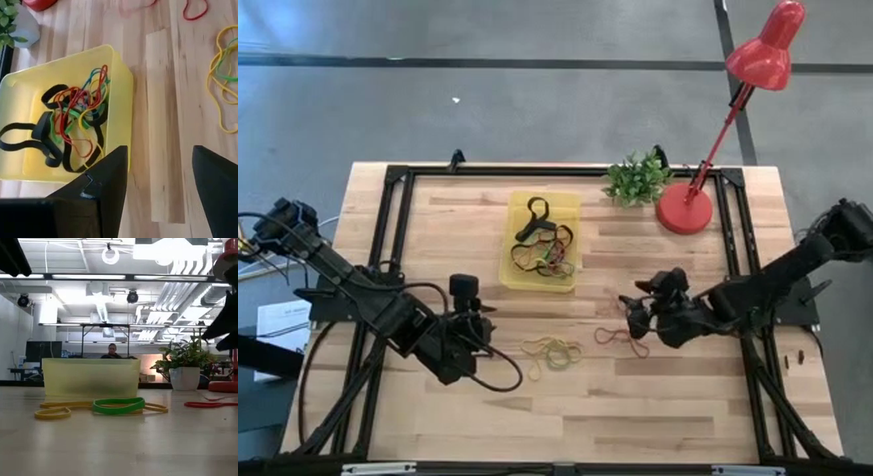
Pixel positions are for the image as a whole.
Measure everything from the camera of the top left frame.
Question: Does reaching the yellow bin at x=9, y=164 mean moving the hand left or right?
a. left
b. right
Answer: a. left

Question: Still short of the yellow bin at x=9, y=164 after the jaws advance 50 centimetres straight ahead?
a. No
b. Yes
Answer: a. No

